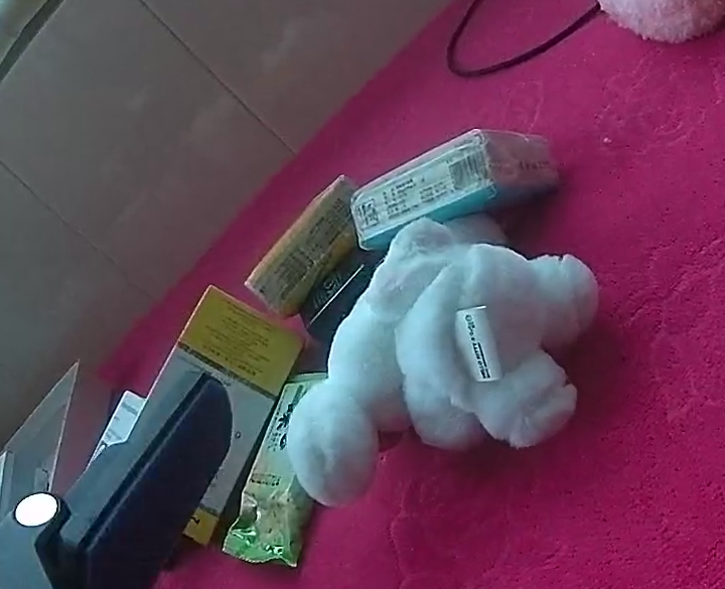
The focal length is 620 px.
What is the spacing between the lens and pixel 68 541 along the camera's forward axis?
0.254 feet

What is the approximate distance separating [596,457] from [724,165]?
0.356 feet

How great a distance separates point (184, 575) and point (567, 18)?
0.38 m

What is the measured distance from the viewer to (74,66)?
47.4 centimetres

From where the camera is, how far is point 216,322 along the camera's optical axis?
30.4 centimetres

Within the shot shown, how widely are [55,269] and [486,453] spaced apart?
0.50 metres

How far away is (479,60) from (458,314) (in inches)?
10.63

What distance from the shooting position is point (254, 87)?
0.51 metres

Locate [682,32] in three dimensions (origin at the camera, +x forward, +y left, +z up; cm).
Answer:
(21.9, -13.2, 10.9)

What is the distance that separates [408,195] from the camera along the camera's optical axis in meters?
0.24

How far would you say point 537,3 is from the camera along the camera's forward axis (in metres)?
0.37

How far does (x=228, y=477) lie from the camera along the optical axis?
28.5 centimetres

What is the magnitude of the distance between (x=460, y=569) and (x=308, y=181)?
352 millimetres

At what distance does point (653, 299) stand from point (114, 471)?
6.28 inches

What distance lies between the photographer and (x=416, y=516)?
0.21m

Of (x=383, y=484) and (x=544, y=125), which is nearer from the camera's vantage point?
(x=383, y=484)

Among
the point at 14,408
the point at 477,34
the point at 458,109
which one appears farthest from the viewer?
the point at 14,408

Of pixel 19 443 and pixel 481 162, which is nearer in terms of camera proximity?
pixel 481 162

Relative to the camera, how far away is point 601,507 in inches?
6.11

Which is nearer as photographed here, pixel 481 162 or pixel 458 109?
pixel 481 162

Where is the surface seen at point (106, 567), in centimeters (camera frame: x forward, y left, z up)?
(7.9, 3.8, -4.0)

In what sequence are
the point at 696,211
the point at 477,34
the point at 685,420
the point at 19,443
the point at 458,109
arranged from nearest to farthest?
the point at 685,420 → the point at 696,211 → the point at 458,109 → the point at 477,34 → the point at 19,443

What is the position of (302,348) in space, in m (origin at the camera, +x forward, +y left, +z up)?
(0.315, 0.031, -0.028)
